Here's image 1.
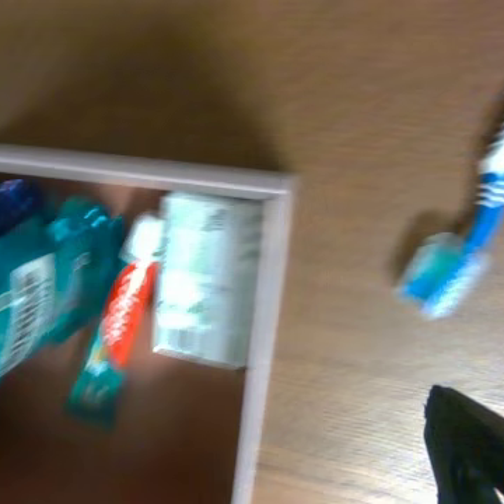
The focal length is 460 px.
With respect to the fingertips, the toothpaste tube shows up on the left side of the frame.
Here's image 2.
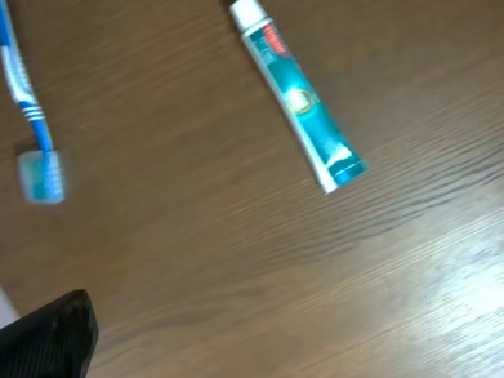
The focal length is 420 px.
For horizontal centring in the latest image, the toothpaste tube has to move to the left.
